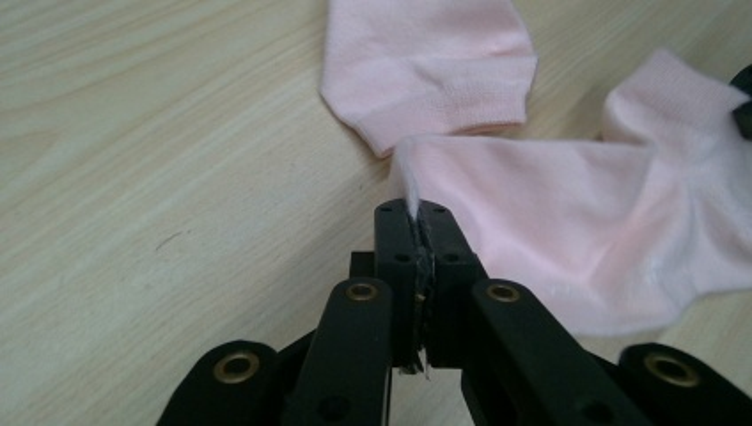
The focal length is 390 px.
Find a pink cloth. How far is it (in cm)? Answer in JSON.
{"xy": [430, 61], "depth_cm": 15.7}
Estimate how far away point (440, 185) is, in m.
0.125
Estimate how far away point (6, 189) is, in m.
0.127
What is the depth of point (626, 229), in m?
0.131
